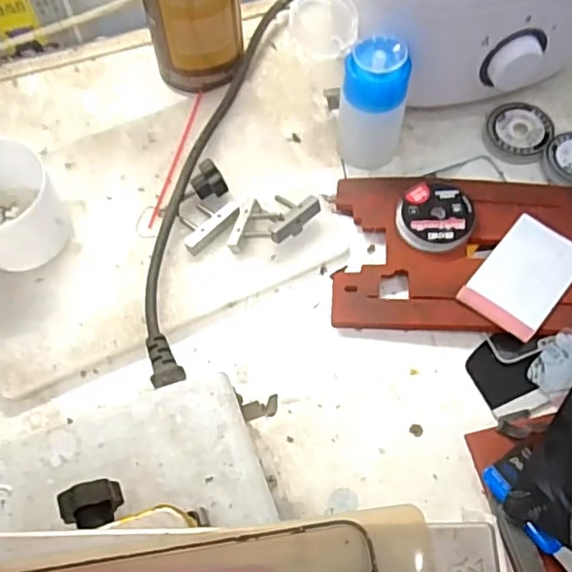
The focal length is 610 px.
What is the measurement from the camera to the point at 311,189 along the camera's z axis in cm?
43.1

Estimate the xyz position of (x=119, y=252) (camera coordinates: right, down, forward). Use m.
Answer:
(-0.107, -0.018, 0.404)

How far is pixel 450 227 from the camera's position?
15.60 inches

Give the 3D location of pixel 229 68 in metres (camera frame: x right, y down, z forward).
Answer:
(-0.040, -0.149, 0.471)

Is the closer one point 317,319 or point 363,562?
point 363,562

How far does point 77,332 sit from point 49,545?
209mm

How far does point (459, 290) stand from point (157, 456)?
0.711 feet

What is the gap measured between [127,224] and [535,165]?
280 mm

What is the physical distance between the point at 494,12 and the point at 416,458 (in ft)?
0.874

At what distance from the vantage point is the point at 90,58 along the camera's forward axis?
1.647 ft

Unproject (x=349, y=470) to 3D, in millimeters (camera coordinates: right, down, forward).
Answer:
(37, 108, 337)

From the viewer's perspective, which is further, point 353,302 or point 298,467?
point 353,302

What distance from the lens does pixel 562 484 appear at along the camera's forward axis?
315 mm

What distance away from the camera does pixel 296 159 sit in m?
0.447

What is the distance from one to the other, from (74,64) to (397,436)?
0.368m

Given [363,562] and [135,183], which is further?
[135,183]

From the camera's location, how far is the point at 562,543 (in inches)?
11.87

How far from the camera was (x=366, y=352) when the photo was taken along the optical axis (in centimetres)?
37.5

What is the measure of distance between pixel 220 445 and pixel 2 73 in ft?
1.208

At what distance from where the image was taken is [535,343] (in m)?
0.367

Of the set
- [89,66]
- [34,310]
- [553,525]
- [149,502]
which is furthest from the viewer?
[89,66]

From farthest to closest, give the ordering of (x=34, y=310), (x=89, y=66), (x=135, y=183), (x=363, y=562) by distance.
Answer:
(x=89, y=66) > (x=135, y=183) > (x=34, y=310) > (x=363, y=562)

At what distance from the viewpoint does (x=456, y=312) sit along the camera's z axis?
376 mm
